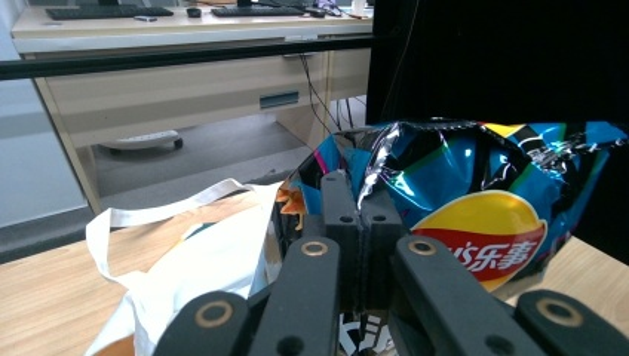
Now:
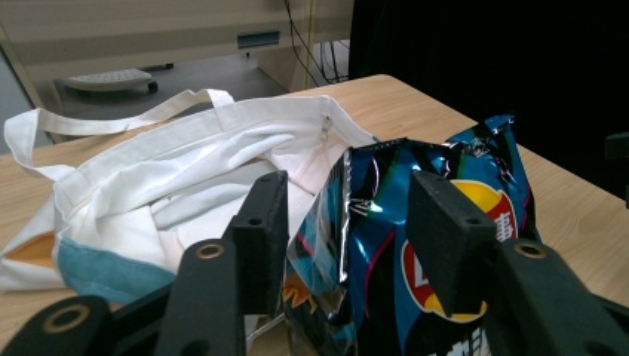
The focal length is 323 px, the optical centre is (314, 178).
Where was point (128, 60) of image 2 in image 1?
[160, 124]
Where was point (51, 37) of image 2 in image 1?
[95, 109]
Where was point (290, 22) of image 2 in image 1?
[308, 83]
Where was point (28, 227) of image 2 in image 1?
[106, 333]
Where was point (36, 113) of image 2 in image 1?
[107, 215]
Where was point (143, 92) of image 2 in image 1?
[169, 149]
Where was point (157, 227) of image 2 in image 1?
hidden
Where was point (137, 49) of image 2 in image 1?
[168, 114]
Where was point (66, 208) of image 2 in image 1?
[140, 315]
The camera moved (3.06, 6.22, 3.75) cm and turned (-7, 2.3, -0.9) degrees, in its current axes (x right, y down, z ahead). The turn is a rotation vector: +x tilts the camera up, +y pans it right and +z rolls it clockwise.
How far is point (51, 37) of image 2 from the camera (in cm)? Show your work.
Match in image 1: (95, 109)
Lens distortion: small
Corrected for the turn = (95, 109) rotated by (7, -2.3, 0.9) degrees = (69, 60)
Parallax in y = 60 − 37 = 23 px
Pixels from centre = 60 − 178 = -118 px
Depth = (focal length × move down − pixels from centre × move ahead) ÷ parallax = (323 × 6.22 − (-118) × 3.75) ÷ 23 = (2009.06 − (-442.5)) ÷ 23 = 2451.56 ÷ 23 = 106.6 cm
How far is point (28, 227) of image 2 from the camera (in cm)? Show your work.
Match in image 1: (106, 333)
Lens distortion: small
Corrected for the turn = (106, 333) rotated by (7, -2.3, 0.9) degrees = (96, 287)
Parallax in x = 96 − 28 = 68 px
Pixels from centre = 96 − 314 = -218 px
Depth = (focal length × move right − pixels from centre × move ahead) ÷ parallax = (323 × 3.06 − (-218) × 3.75) ÷ 68 = (988.38 − (-817.5)) ÷ 68 = 1805.88 ÷ 68 = 26.6 cm
